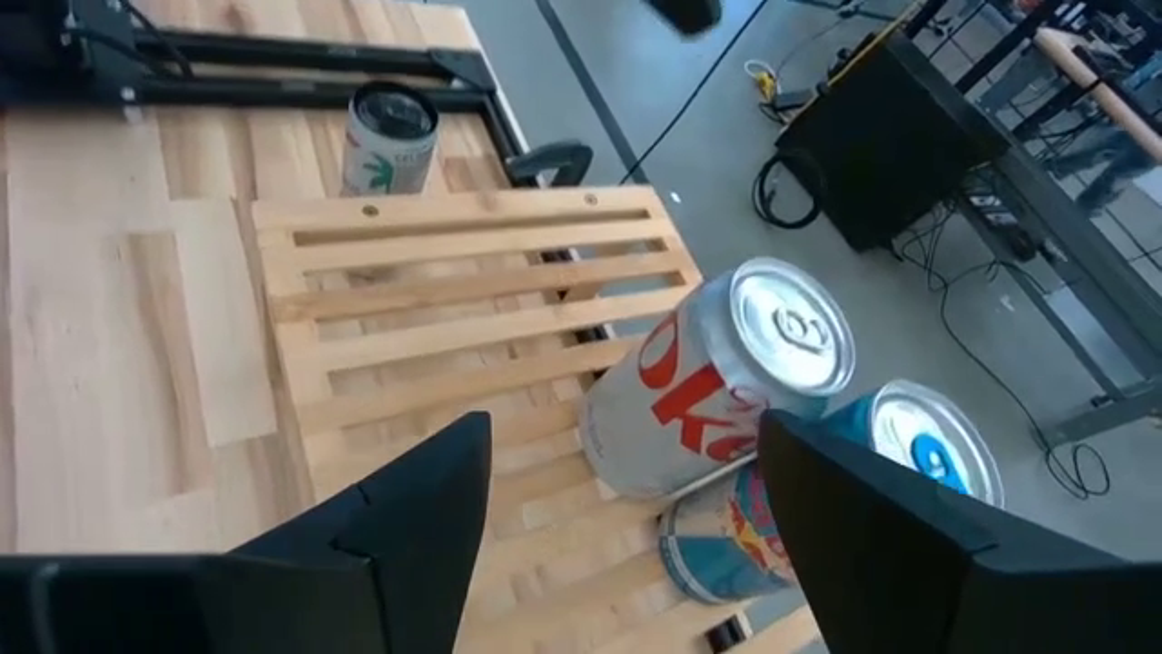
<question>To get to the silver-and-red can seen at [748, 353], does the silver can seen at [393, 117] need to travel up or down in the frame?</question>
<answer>Down</answer>
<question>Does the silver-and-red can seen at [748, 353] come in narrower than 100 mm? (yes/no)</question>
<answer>Yes</answer>
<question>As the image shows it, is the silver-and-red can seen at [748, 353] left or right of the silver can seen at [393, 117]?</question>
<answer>Right</answer>
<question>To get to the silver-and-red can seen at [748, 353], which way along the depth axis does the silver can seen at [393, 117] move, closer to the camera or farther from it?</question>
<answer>Closer</answer>
